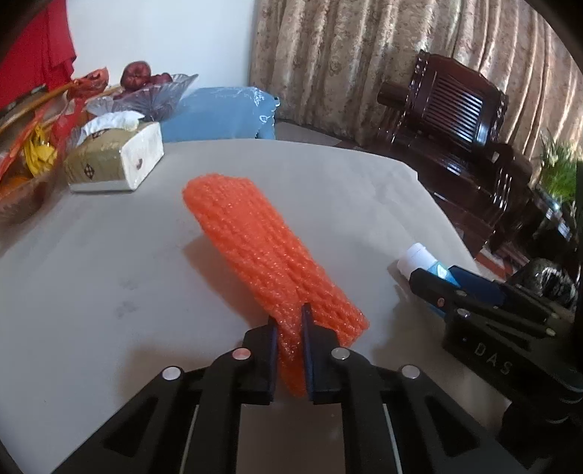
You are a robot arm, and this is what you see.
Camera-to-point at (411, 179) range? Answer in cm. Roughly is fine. The distance between the lens and the point at (411, 179) is 29 centimetres.
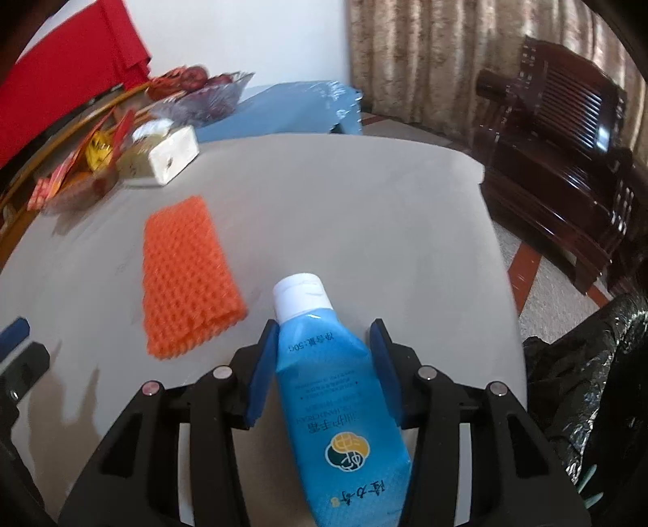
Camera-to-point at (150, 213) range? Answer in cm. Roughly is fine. The distance between the lens and the point at (150, 213) is 23 centimetres.
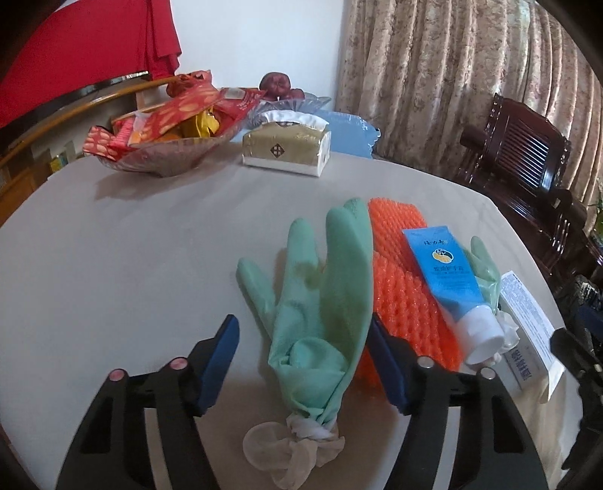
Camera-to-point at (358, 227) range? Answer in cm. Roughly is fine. The distance between the lens and the point at (358, 227) is 10 centimetres.
